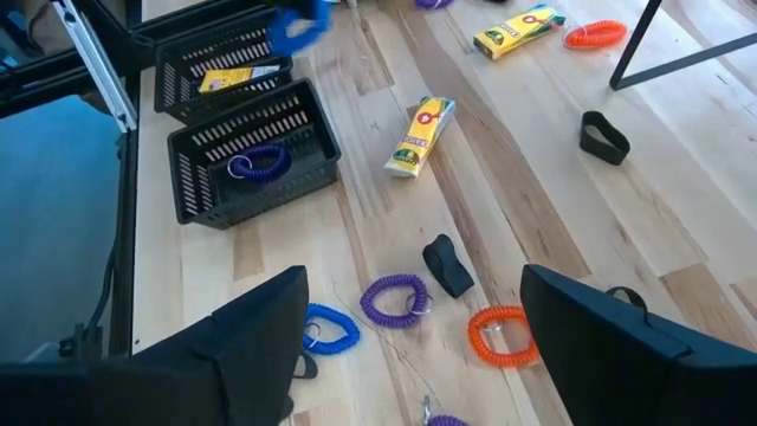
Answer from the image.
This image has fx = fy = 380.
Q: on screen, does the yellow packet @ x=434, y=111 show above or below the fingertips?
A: above
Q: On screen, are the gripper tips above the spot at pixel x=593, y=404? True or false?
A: true
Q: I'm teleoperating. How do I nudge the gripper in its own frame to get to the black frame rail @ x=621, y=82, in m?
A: 0.232 m to the right, 0.045 m up and 0.319 m forward
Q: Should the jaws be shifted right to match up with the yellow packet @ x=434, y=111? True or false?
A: true
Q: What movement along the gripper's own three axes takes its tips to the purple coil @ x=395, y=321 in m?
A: 0.003 m to the left, 0.137 m down and 0.167 m forward
